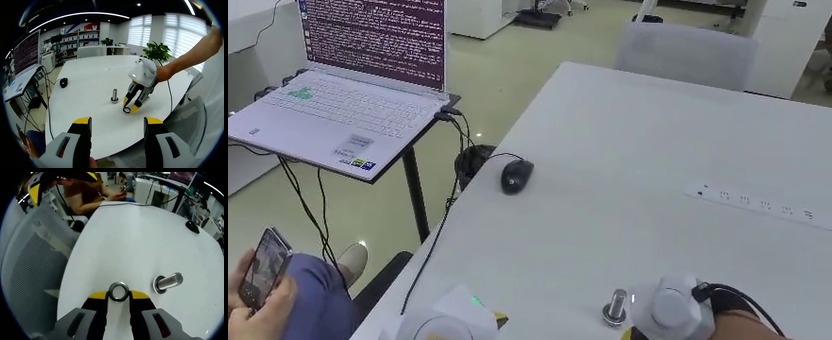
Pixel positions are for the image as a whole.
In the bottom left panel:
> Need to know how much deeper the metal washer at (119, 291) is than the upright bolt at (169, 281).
4.9 cm
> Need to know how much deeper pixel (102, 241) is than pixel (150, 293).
6.9 cm
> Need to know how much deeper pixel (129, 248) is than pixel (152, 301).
6.1 cm
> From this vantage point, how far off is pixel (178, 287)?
11.9 cm
